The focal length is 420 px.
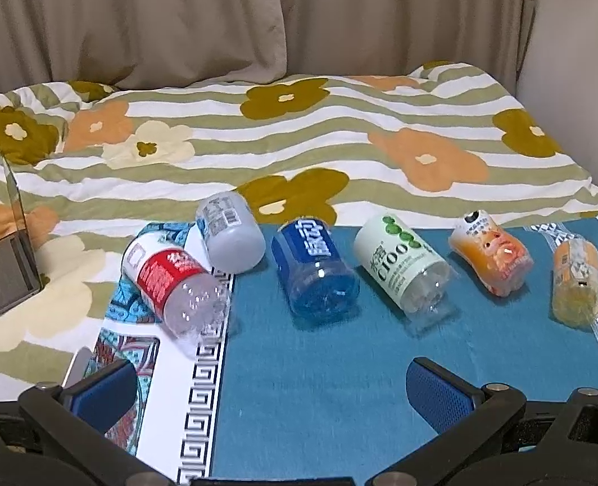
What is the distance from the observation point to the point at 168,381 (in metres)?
0.34

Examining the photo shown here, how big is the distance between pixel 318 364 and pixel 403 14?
1.44 meters

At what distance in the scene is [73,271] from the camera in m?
0.69

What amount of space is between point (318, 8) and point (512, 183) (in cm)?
90.9

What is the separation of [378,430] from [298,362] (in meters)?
0.09

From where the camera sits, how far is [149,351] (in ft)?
1.19

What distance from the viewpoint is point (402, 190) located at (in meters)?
0.80

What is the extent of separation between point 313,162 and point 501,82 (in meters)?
0.99

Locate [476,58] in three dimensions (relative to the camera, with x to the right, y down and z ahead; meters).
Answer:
(0.692, -0.717, 1.405)

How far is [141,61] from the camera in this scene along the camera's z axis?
1398 millimetres

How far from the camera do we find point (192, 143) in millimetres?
1041

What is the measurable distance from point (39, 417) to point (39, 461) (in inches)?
0.74

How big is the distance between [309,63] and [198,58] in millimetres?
401

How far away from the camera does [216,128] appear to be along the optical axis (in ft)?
3.58

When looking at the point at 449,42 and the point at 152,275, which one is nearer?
the point at 152,275

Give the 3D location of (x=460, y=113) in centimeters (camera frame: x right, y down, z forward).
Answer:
(47.2, -38.1, 112.3)

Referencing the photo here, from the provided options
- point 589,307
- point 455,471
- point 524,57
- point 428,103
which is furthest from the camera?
point 524,57

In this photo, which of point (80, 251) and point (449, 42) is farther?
point (449, 42)

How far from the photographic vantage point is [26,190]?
0.90 metres

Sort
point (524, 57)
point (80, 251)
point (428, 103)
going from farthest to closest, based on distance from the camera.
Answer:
point (524, 57), point (428, 103), point (80, 251)

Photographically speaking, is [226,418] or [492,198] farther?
[492,198]

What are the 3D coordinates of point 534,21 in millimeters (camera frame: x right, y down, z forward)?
(832, -783, 1147)

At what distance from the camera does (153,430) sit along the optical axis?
30.4 cm
